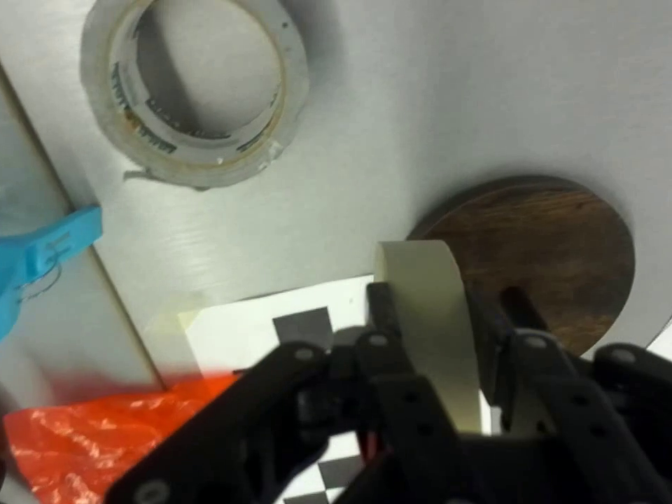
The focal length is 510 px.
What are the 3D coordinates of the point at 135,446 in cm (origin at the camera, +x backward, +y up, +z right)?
(-37.6, -14.3, -14.8)

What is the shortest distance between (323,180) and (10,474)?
350 mm

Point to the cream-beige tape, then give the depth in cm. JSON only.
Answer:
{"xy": [432, 329], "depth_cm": 15.8}

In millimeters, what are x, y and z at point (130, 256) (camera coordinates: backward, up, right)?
(-326, -3, -131)

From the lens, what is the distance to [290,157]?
0.995 feet

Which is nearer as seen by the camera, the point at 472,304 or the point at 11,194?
the point at 472,304

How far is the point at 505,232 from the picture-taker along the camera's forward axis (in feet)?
1.06

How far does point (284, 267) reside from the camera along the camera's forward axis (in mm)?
341

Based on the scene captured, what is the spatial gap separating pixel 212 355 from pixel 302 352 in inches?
10.62

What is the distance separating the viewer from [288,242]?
1.089 ft

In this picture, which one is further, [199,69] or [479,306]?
[199,69]

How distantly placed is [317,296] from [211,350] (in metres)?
0.09

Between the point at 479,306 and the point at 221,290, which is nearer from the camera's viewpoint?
the point at 479,306

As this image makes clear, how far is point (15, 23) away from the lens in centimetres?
25.7

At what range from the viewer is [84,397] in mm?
377

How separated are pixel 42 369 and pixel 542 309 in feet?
1.16

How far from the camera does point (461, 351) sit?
0.511ft

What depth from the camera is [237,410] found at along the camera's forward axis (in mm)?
100
